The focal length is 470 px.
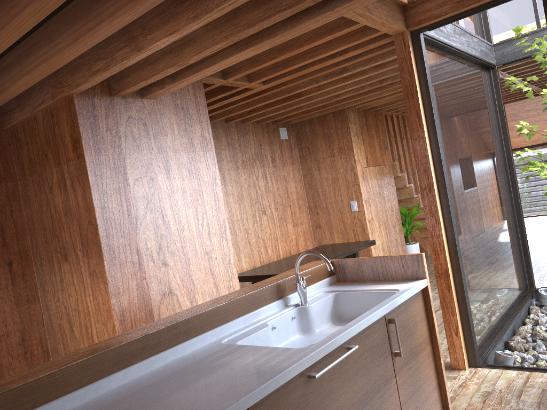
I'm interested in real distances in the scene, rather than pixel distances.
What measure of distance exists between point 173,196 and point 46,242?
0.83 m

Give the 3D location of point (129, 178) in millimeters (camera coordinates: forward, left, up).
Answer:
(2761, 884, 170)

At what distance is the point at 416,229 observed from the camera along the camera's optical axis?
7.81 meters

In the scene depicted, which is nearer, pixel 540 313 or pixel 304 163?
pixel 540 313

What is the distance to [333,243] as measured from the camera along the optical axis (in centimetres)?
613

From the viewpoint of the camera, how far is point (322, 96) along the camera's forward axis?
189 inches

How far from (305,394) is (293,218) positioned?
4468 millimetres

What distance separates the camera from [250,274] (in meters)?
4.35

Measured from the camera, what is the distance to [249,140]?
5564mm

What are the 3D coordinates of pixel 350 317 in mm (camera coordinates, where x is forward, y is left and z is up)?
(2488, -365, -579)

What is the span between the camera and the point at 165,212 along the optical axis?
293 cm

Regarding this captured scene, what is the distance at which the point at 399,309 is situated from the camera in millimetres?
2222

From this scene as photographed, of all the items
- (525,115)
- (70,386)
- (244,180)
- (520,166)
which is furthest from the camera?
(520,166)

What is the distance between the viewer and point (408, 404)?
217 cm

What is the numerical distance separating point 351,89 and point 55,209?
3.19 metres

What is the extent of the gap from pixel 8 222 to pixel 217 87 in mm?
1897

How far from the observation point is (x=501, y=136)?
473cm

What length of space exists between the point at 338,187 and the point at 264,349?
4384 millimetres

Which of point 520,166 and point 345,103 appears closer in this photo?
point 345,103

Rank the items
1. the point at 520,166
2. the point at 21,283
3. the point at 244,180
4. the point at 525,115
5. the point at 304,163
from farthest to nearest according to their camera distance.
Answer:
1. the point at 520,166
2. the point at 525,115
3. the point at 304,163
4. the point at 244,180
5. the point at 21,283

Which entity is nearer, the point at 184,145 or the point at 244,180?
the point at 184,145

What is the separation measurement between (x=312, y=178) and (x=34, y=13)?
15.7 feet

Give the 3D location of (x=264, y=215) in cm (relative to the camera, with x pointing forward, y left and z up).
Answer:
(560, 20, -10)
